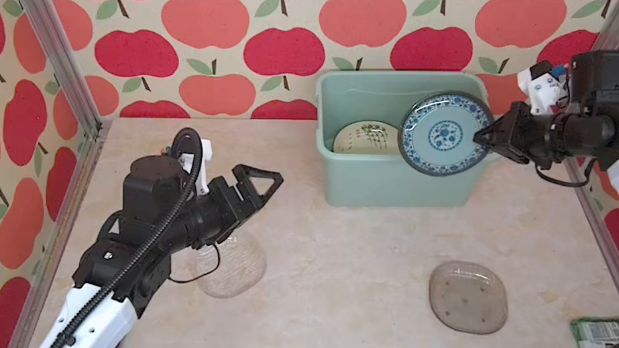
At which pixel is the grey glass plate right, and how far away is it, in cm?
(466, 296), 94.1 cm
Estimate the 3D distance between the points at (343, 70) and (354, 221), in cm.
36.4
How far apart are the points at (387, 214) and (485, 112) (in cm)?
36.7
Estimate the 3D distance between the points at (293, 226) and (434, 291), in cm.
31.1
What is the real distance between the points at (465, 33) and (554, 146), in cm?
53.3
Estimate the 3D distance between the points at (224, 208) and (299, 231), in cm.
41.9
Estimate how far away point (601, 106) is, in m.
0.57
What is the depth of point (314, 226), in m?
1.05
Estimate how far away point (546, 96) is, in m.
0.69
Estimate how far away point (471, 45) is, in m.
1.12
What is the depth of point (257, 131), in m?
1.23
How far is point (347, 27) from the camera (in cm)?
107.9
